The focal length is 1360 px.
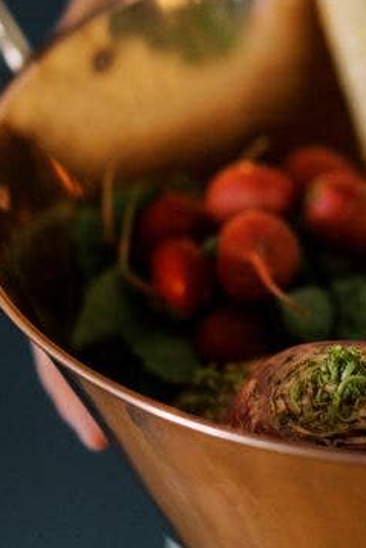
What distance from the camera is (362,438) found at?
1.41 ft

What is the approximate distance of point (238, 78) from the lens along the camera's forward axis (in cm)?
66

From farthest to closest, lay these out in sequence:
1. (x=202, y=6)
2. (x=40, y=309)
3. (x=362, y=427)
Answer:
1. (x=202, y=6)
2. (x=40, y=309)
3. (x=362, y=427)

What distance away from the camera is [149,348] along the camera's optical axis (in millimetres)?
580

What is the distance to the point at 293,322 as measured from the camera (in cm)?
59

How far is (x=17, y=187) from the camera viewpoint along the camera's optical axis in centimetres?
56

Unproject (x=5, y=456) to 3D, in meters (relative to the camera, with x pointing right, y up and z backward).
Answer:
(-0.15, -0.15, -1.16)

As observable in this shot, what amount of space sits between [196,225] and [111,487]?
0.55 m

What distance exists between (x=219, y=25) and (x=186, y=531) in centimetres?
28

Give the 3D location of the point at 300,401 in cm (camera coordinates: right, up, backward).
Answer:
(4, -4, -44)

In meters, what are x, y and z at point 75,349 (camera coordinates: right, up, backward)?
(-0.04, -0.03, -0.57)

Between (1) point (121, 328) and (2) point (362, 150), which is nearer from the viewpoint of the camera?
(1) point (121, 328)

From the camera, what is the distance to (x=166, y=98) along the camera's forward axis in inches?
25.3

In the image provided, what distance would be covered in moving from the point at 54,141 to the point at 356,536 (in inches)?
10.3

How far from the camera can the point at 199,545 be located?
0.47m

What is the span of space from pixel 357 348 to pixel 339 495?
78mm

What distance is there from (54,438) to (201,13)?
21.9 inches

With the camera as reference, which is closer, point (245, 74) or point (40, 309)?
point (40, 309)

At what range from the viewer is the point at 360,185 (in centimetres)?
63

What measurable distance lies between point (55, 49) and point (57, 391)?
150mm

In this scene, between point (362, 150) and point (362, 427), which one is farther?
point (362, 150)

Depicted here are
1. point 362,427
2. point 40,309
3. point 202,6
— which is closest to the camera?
point 362,427

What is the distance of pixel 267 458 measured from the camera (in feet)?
1.24
